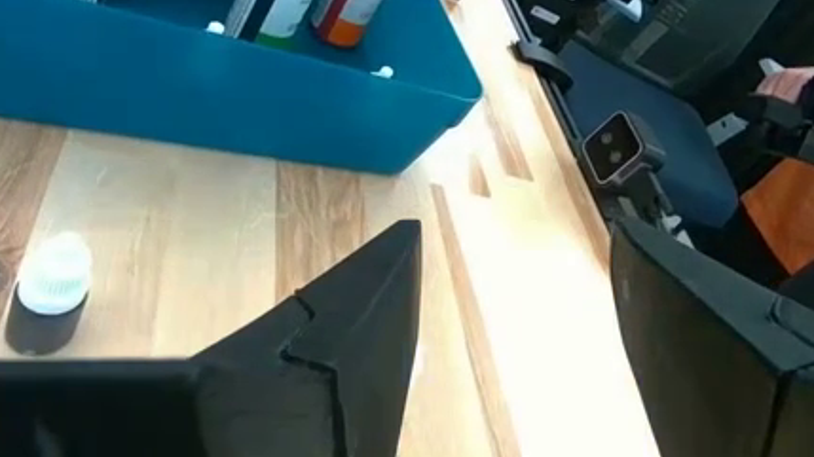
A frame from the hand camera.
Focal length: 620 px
| measured depth of the white cap near (54, 272) | 17.2 centimetres. |
| width of the white cap near (54, 272) | 1.9 centimetres. |
